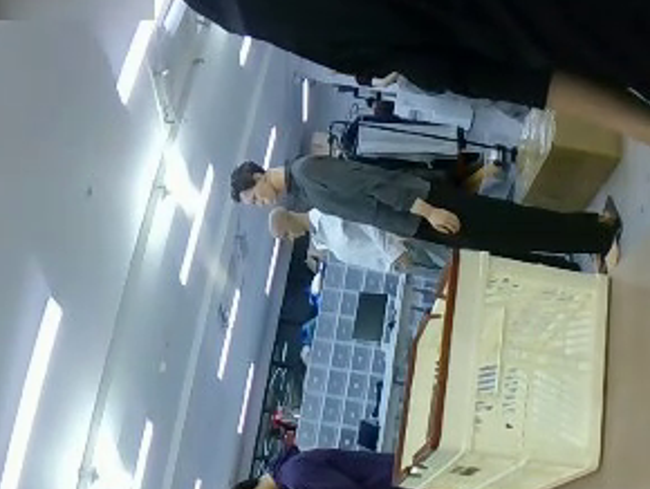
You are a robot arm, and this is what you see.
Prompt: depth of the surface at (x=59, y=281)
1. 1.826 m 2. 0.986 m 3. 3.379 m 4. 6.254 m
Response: 3. 3.379 m

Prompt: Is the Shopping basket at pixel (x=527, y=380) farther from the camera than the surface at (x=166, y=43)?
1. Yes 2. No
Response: 2. No

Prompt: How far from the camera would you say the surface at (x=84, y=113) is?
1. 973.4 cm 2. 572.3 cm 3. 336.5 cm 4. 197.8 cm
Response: 3. 336.5 cm

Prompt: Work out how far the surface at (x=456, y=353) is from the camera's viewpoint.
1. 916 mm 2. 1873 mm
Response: 1. 916 mm

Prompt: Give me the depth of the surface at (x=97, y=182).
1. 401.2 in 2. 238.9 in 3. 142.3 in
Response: 3. 142.3 in

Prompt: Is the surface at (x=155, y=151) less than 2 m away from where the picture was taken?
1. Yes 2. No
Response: 2. No

